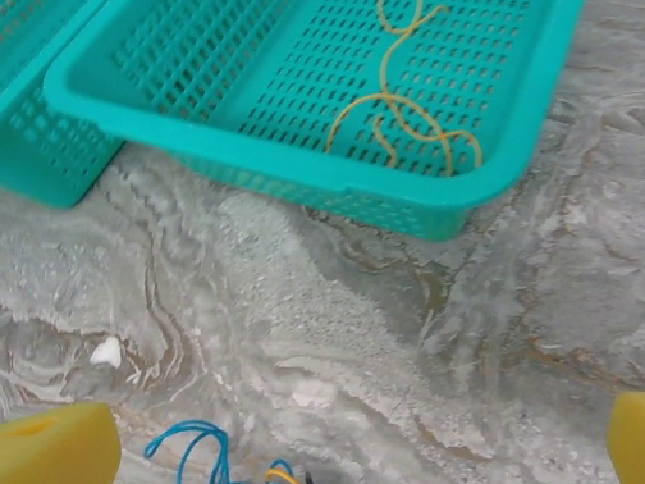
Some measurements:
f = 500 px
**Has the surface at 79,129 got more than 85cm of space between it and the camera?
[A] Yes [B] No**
[B]

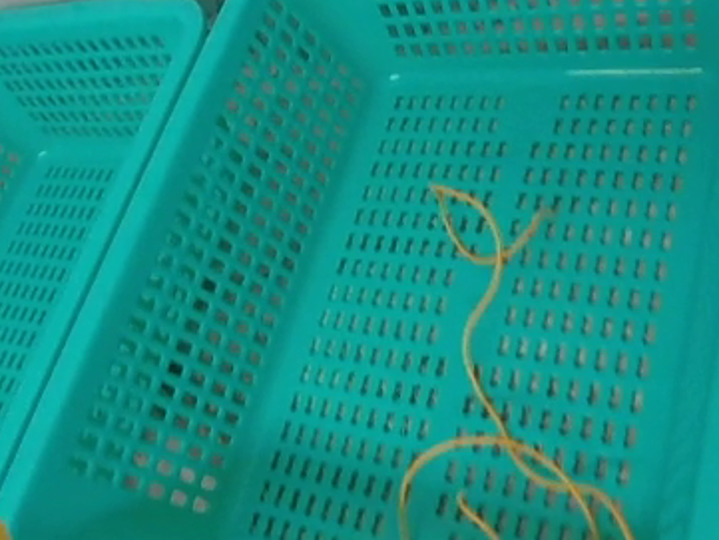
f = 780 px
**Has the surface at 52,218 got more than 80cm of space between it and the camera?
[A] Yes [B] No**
[B]

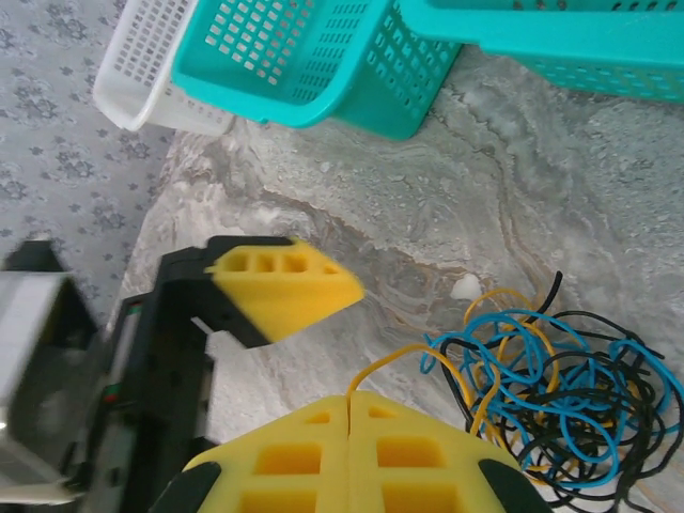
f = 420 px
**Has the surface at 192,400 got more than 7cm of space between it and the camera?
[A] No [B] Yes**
[B]

